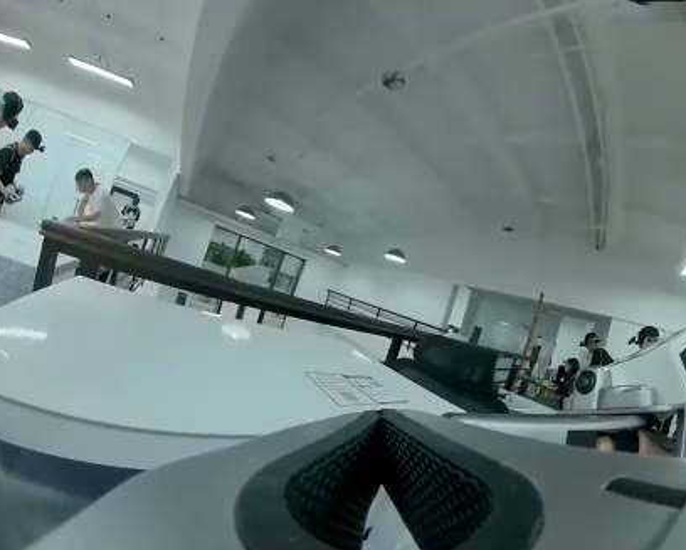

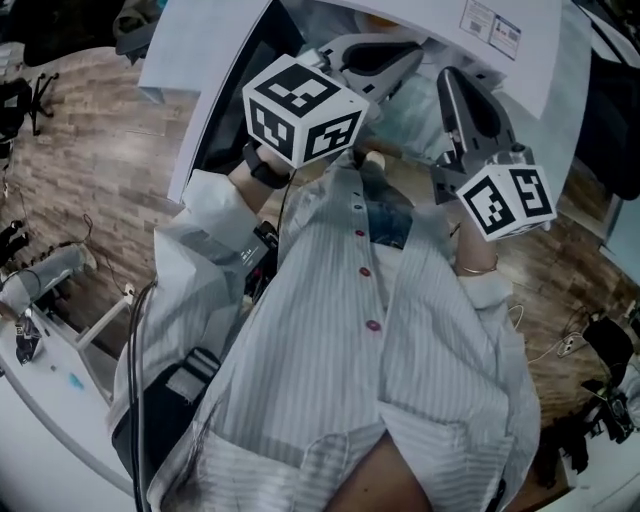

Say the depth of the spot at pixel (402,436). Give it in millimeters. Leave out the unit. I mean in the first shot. 86
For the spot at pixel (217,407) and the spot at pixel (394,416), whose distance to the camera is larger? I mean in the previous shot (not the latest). spot at pixel (217,407)
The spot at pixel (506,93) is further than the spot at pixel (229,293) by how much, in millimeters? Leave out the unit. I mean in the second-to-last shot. 890
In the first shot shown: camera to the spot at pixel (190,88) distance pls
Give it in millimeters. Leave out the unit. 1552
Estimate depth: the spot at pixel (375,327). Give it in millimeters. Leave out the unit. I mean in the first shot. 1112
